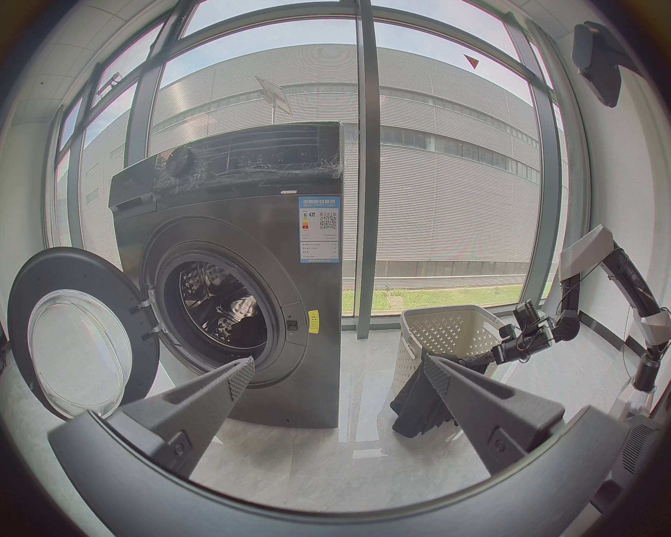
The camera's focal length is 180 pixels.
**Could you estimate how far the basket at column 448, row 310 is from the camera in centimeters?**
63.6

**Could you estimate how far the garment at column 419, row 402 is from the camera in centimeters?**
41.1

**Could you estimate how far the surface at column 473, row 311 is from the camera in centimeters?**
60.9

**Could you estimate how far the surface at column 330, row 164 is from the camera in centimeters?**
25.3

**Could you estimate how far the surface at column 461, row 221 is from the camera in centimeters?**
90.8

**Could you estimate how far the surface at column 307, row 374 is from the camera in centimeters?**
39.4

